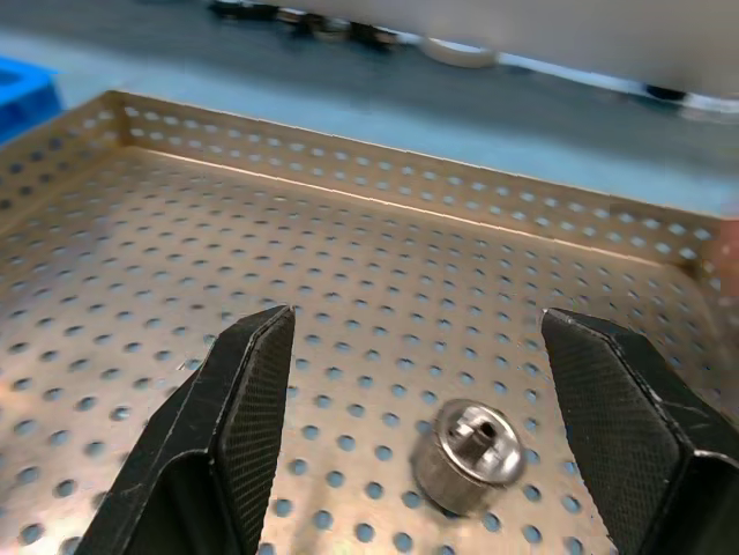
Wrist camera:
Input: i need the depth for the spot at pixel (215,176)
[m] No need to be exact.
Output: 0.31 metres from the camera.
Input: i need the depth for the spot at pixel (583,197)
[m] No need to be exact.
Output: 0.27 metres from the camera.
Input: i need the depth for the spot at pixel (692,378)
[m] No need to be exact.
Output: 0.22 metres from the camera.
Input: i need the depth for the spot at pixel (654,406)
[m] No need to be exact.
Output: 0.06 metres from the camera.
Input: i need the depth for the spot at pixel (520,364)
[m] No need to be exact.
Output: 0.21 metres from the camera.
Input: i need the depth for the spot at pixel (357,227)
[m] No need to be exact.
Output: 0.28 metres from the camera.
